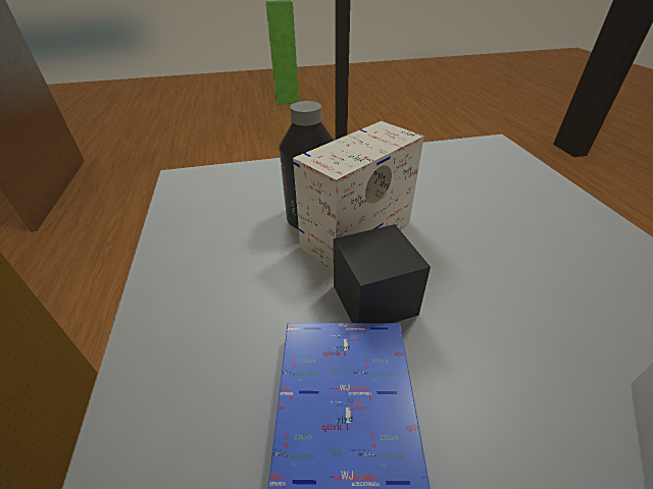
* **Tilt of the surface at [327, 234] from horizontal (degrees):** 90 degrees
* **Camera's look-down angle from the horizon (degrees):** 40 degrees
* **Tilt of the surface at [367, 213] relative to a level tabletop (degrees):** 90 degrees
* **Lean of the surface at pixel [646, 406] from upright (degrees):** 0 degrees
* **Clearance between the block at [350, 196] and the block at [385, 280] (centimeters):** 1.6cm
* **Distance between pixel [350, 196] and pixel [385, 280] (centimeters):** 8.4cm
